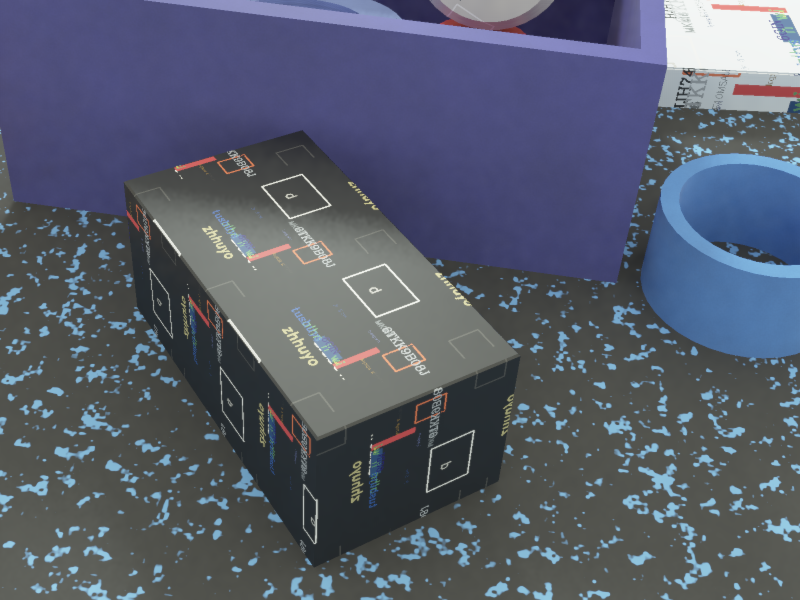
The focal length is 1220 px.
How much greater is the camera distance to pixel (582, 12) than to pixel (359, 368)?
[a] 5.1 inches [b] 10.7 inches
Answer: [b]
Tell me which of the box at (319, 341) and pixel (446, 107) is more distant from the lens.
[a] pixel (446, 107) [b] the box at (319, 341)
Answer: [a]
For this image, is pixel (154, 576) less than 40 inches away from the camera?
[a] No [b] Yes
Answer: [b]
